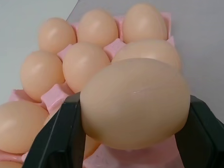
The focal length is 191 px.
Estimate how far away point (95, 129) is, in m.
0.076
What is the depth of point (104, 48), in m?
0.159
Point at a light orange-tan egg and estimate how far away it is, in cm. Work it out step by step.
Pixel: (135, 103)
Opposite edges: (80, 108), (189, 98)
Size in pixels = √((189 - 80)² + (108 - 98)²) = 109 px
True size ≈ 4.4 cm
Distance from the camera = focal length × true size / size in pixels = 191 × 4.4 / 109 = 7.7 cm
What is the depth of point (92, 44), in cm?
14.8
